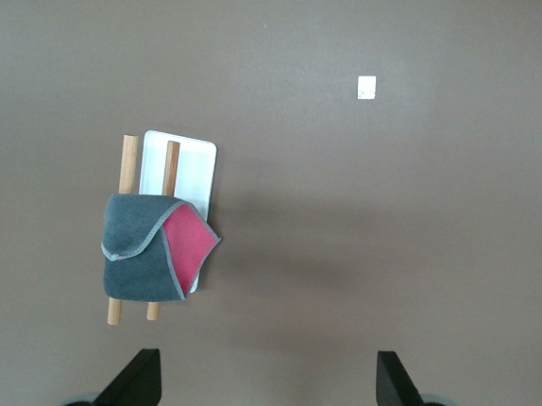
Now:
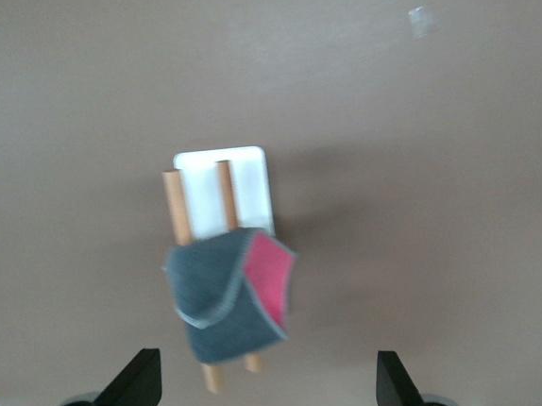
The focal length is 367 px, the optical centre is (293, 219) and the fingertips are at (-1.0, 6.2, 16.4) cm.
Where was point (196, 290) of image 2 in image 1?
[119, 231]
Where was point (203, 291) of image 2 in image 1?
[124, 233]
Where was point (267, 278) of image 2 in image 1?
[187, 248]
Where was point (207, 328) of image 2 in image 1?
[117, 263]
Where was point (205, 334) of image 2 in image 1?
[116, 270]
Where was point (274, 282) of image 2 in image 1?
[192, 254]
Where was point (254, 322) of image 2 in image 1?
[161, 276]
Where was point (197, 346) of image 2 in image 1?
[108, 279]
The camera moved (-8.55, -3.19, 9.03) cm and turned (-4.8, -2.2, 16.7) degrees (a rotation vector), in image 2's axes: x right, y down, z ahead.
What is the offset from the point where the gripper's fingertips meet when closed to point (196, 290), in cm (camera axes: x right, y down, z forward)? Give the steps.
Same point in image 1: (119, 231)
Lens distortion: small
With the camera's turn undone = (119, 231) rotated by (4.8, 2.2, -16.7) degrees = (143, 247)
Disparity in x = 143 - 196 = -53 px
Pixels from centre = 143 - 293 = -150 px
Depth = (focal length * move right - pixels from centre * move ahead) / disparity = (367 * (-8.55) - (-150) * 9.03) / (-53) = (-3137.85 - (-1354.5)) / (-53) = -1783.35 / (-53) = 33.6 cm
Right of the camera = (x - centre x) * depth / focal length = (196 - 293) * 33.6 / 367 = -8.9 cm
Down from the camera = (y - centre y) * depth / focal length = (290 - 219) * 33.6 / 367 = 6.5 cm
From the fingertips = (right, down, depth) - fingertips = (-8.9, 6.5, 33.6) - (-1.0, 6.2, 16.4) = (-7.9, 0.3, 17.2) cm
Would closing now pinch that exact spot? no
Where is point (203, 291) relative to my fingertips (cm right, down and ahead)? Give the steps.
Same point in image 1: (124, 233)
Lens distortion: small
With the camera's turn undone = (124, 233) rotated by (4.8, 2.2, -16.7) degrees = (148, 248)
Disparity in x = 148 - 203 = -55 px
Pixels from centre = 148 - 293 = -145 px
Depth = (focal length * move right - pixels from centre * move ahead) / disparity = (367 * (-8.55) - (-145) * 9.03) / (-55) = (-3137.85 - (-1309.35)) / (-55) = -1828.5 / (-55) = 33.2 cm
Right of the camera = (x - centre x) * depth / focal length = (203 - 293) * 33.2 / 367 = -8.1 cm
Down from the camera = (y - centre y) * depth / focal length = (291 - 219) * 33.2 / 367 = 6.5 cm
From the fingertips = (right, down, depth) - fingertips = (-8.1, 6.5, 33.2) - (-1.0, 6.2, 16.4) = (-7.1, 0.3, 16.8) cm
Would closing now pinch that exact spot? no
